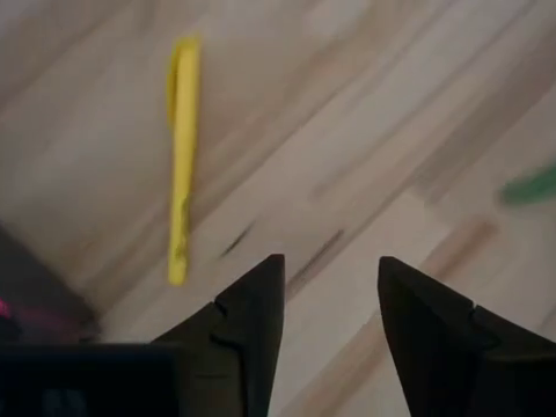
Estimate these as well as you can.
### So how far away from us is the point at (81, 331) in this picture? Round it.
20 centimetres from the camera.

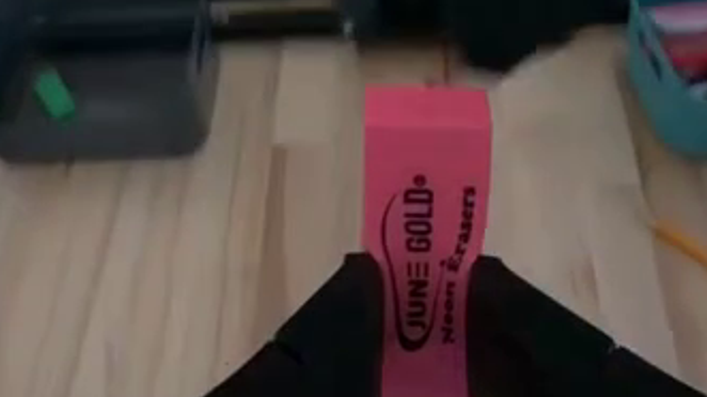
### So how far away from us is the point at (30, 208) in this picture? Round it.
54 centimetres from the camera.

